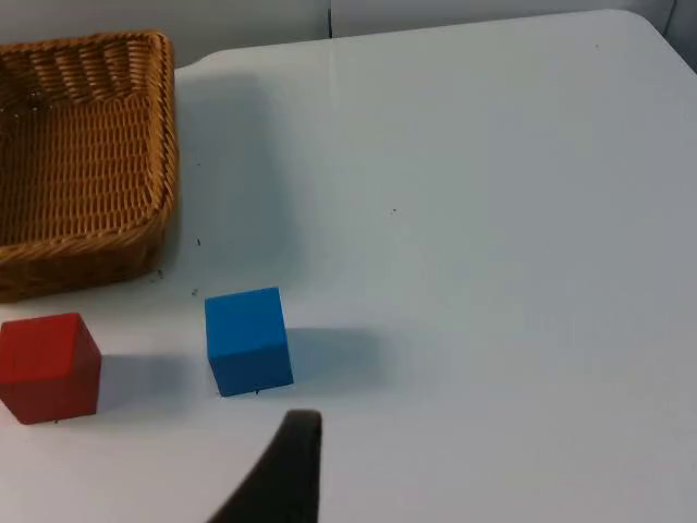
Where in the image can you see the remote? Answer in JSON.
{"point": null}
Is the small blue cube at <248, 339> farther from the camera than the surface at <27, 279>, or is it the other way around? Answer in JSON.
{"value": "surface at <27, 279>"}
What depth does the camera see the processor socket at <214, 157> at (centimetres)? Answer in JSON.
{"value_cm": null}
